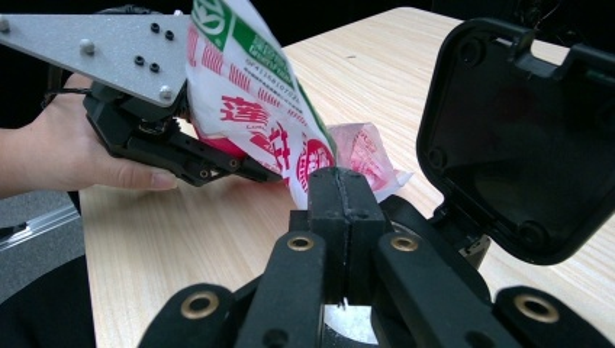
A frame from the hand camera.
Query: Please compute the straight-line distance between the bag at [254, 93] and point [327, 218]. Answer in mm. Leave out the unit.
Result: 84
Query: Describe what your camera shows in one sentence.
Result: Black gripper jaws point at a crumpled white, red and green wrapper above a light wooden table, with a hand and a second gripper on the left and an open black lid on the right.
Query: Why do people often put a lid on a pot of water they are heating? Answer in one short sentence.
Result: A lid keeps the heat in so the water boils faster.
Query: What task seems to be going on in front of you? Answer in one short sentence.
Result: A crumpled wrapper is being handled with grippers, perhaps to put it into the black item with the open lid.
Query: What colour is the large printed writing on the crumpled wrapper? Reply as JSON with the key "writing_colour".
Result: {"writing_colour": "red"}
